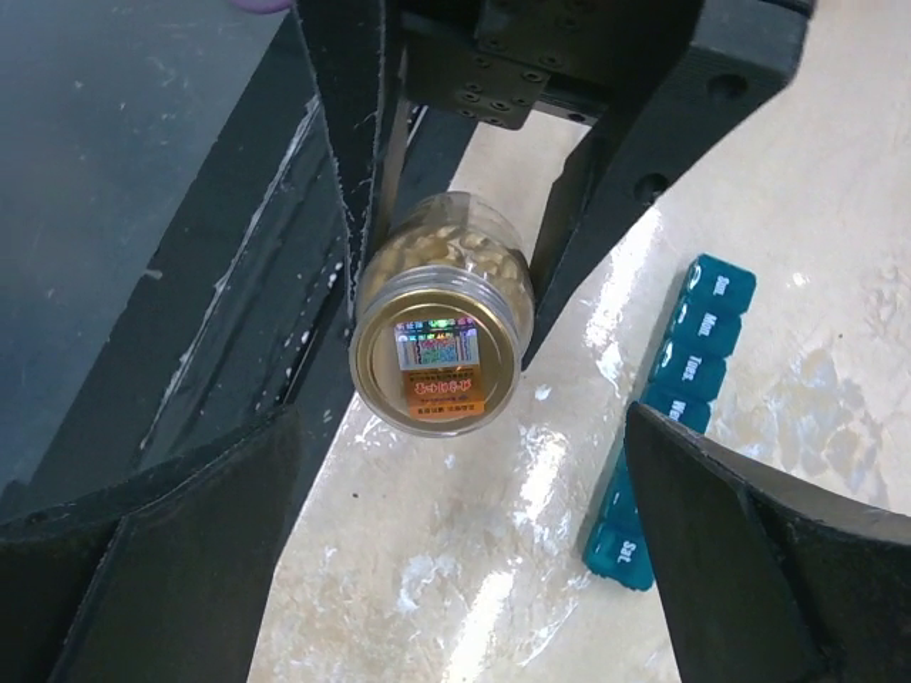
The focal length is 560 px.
### Let me know the depth of the bottle at (441, 337). (in inches) Return JSON.
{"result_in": 4.9}

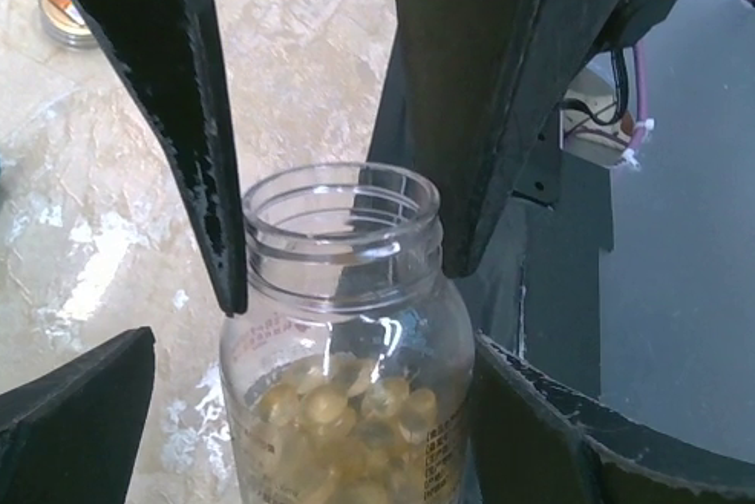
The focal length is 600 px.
### Let me know the depth of the bottle at (348, 354). (in inches) Return JSON.
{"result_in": 4.0}

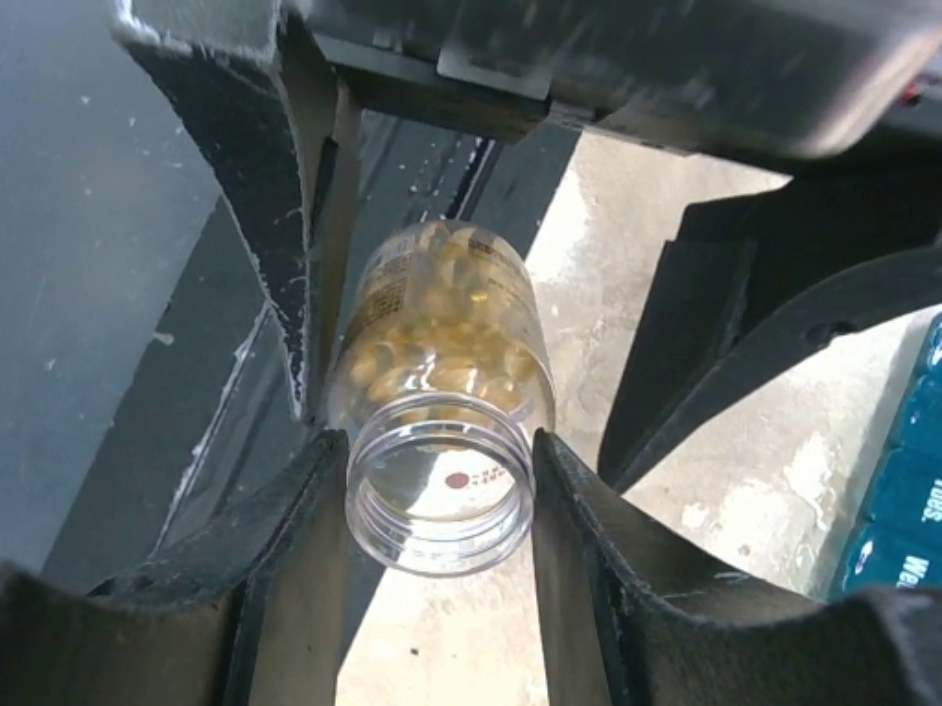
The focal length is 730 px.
### Let me know the depth of the bottle at (441, 391). (in inches) Return JSON.
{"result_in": 5.6}

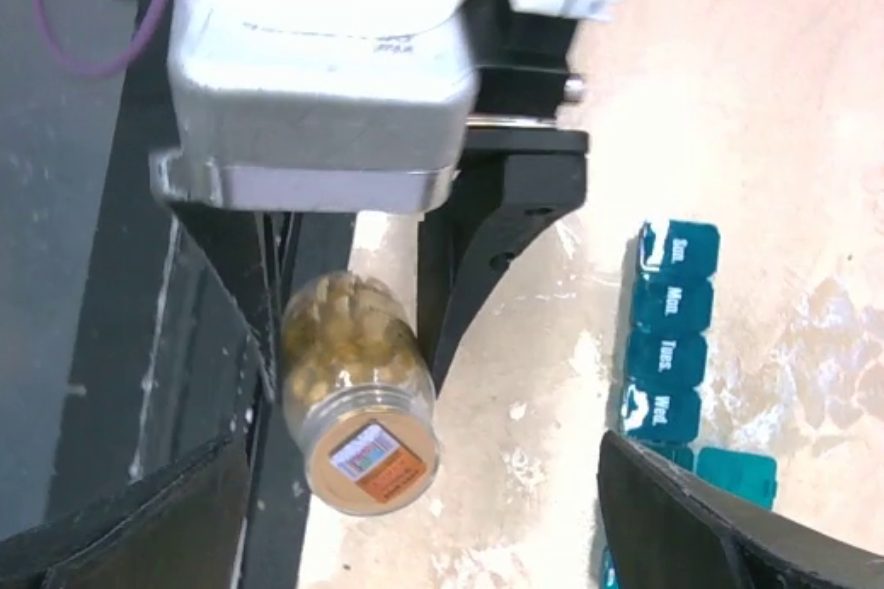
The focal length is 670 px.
### Let me know the depth of the bottle at (358, 395). (in inches) Return JSON.
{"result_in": 7.7}

